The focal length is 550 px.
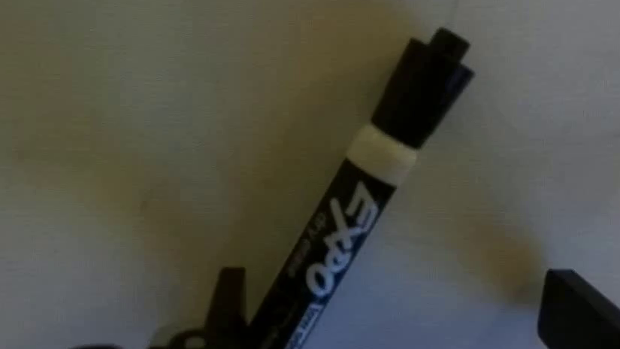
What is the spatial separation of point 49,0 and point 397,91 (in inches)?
3.85

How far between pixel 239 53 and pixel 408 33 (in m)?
0.04

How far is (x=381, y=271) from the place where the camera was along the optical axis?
0.540 feet

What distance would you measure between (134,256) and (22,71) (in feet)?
0.20

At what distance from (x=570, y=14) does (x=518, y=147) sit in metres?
0.04

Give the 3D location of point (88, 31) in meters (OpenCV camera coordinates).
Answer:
(-0.061, -0.039, 0.153)

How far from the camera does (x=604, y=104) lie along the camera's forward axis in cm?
14.9

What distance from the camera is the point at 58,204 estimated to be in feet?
0.55

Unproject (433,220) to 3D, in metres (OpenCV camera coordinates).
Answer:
(0.035, 0.013, 0.160)

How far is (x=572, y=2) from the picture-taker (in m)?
0.14

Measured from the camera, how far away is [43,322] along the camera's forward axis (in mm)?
176

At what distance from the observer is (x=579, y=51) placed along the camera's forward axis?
14.6 centimetres

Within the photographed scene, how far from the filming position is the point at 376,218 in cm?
14.7

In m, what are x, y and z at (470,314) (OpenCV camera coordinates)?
(0.048, 0.043, 0.166)

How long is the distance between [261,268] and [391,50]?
74mm

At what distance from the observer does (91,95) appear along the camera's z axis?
6.19 inches

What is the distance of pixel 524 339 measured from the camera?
0.17m
